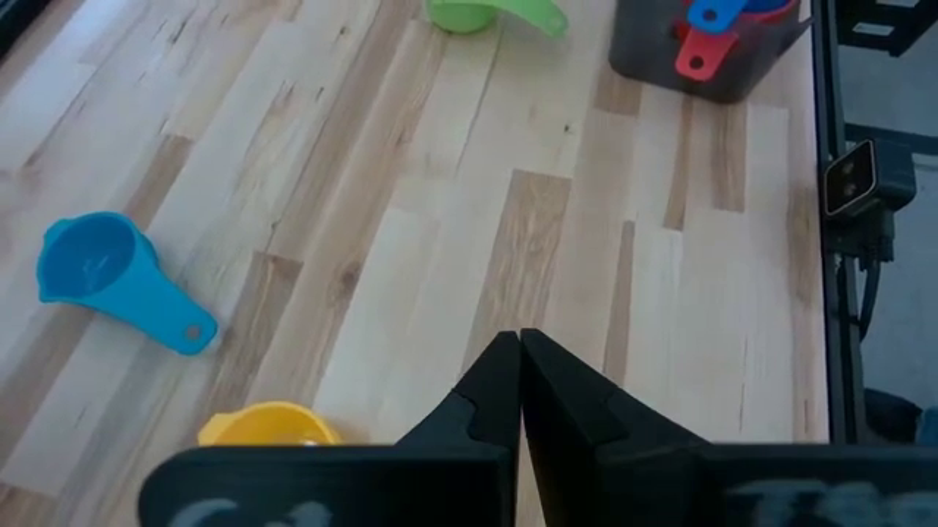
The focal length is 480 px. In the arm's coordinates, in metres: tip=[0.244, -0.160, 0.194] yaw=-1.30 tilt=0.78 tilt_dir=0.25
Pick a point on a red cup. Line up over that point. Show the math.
Red cup: at (701, 53)
Spot straight below the gripper: (486, 438)
Error right in the picture ≈ 0.167 m
Error up in the picture ≈ 0.271 m
Picture right, in the arm's axes = (cos(yaw), sin(yaw)) = (cos(-1.30), sin(-1.30)) = (0.267, -0.964)
Picture up, in the arm's axes = (-sin(yaw), cos(yaw)) = (0.964, 0.267)
Move = error right × picture right + error up × picture up = 0.167 × (0.267, -0.964) + 0.271 × (0.964, 0.267) = (0.306, -0.089) m
New position = tip + move = (0.244, -0.160) + (0.306, -0.089) = (0.550, -0.249) m
Length of the move = √(0.306² + (-0.089)²) = 0.319 m
Lined up already (within 0.02 m)? 0.319 ≥ 0.02, so no
